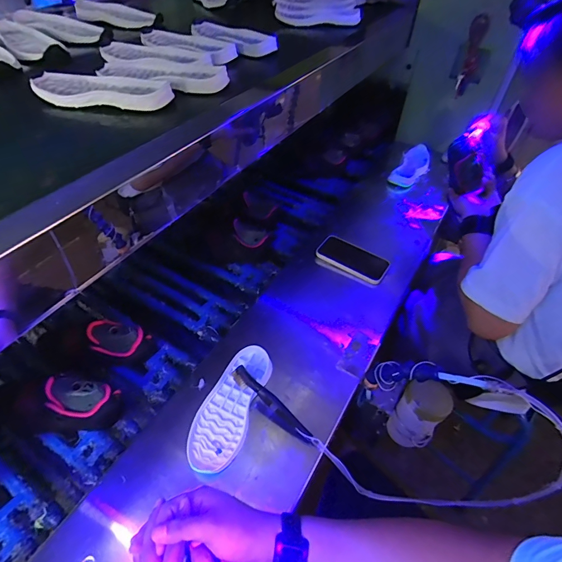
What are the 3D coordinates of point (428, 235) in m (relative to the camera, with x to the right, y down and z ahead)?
(0.354, -0.110, 0.868)

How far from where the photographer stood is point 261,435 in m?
0.54

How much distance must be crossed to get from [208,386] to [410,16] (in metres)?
1.12

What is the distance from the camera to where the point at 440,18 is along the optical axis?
3.373 feet

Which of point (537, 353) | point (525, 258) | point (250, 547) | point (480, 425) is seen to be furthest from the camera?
point (480, 425)

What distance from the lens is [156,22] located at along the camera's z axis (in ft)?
2.75

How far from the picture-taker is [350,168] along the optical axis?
116.0cm

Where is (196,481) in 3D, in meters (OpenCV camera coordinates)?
(-0.118, 0.281, 0.507)

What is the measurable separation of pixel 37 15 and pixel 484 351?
1.17m

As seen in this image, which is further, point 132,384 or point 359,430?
point 359,430

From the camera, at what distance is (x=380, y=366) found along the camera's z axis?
560 mm

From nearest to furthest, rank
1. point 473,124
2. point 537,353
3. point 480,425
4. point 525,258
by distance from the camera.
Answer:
point 525,258 < point 537,353 < point 473,124 < point 480,425

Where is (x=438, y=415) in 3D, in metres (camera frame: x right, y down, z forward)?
(0.259, 0.220, 0.594)

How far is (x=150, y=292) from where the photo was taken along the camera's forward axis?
2.593 ft

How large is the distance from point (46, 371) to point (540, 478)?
1.35 metres

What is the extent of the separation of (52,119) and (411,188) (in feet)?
2.83

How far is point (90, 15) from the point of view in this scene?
83.5 centimetres

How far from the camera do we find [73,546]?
17.55 inches

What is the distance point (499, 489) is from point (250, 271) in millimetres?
1090

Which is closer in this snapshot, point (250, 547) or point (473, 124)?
point (250, 547)

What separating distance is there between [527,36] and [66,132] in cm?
76.7

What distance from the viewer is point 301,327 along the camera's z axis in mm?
675

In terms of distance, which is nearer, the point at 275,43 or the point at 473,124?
the point at 275,43
